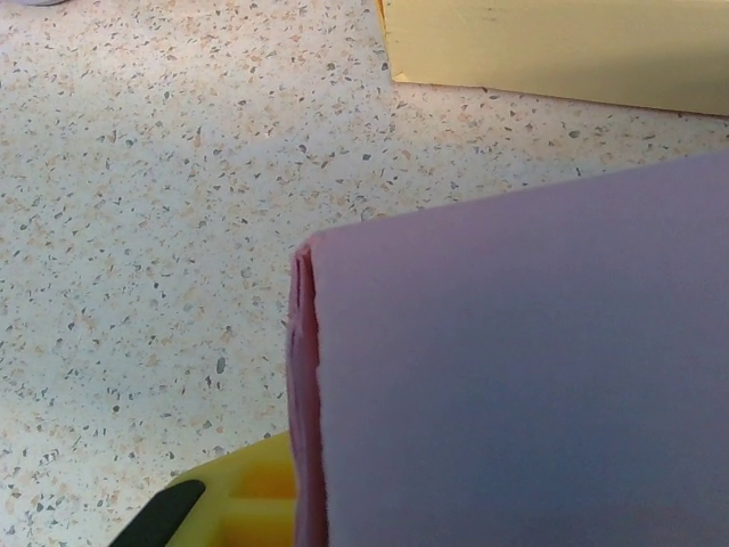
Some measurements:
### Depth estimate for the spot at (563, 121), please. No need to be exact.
It's 16 centimetres away.

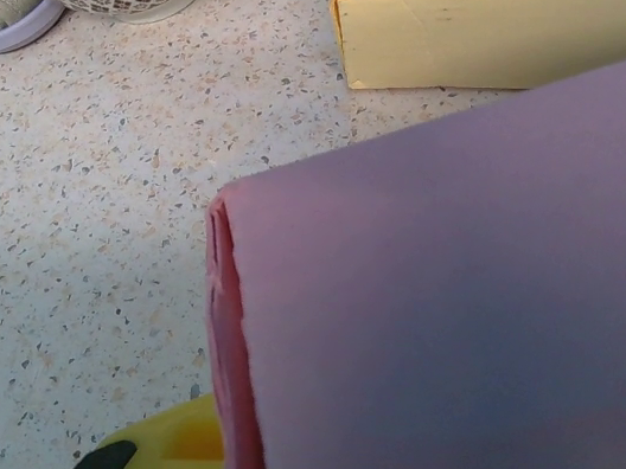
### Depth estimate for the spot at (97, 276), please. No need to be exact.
It's 17 centimetres away.

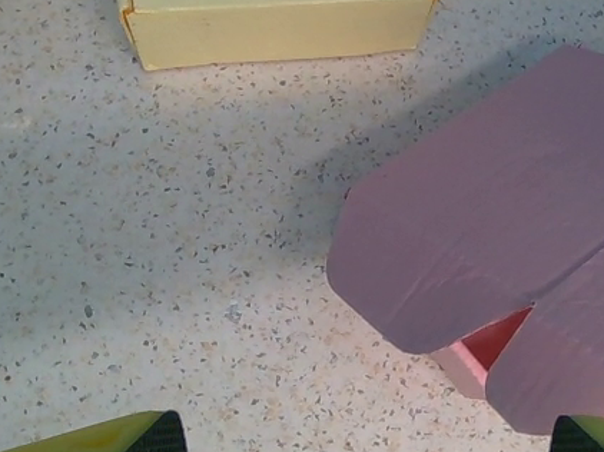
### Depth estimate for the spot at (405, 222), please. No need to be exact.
It's 21 centimetres away.

